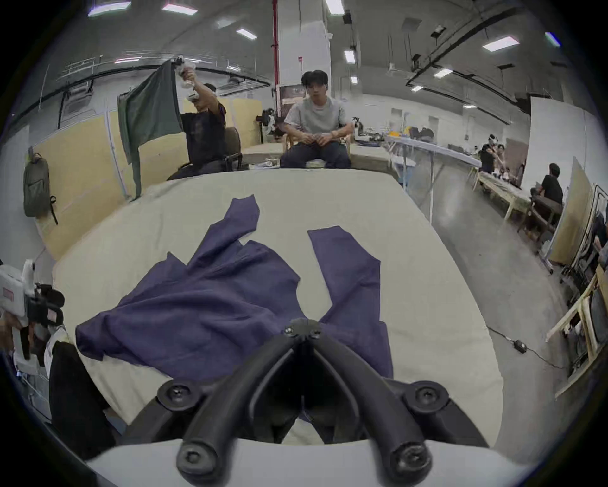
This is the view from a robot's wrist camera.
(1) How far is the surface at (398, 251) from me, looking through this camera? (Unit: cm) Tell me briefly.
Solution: About 38.5cm from the camera.
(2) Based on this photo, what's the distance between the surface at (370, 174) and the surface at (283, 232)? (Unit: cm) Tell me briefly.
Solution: Best guess: 67.4cm.
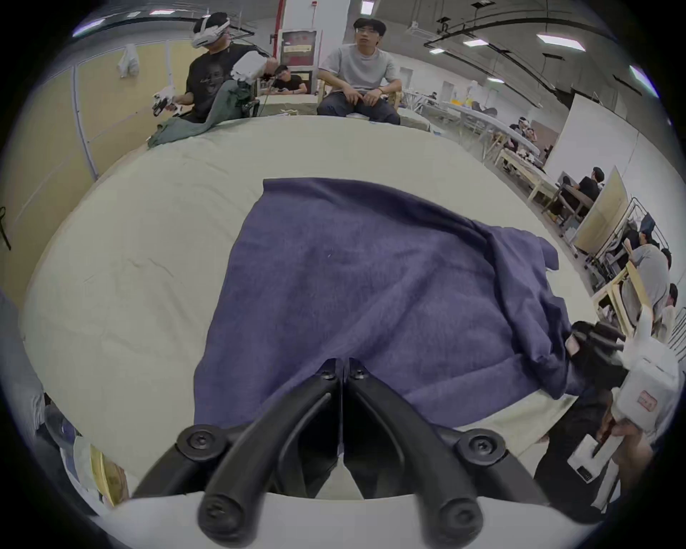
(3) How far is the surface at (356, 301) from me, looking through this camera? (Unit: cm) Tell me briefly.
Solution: About 20.3cm from the camera.
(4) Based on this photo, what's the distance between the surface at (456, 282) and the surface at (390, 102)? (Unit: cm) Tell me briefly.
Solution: Best guess: 144.7cm.
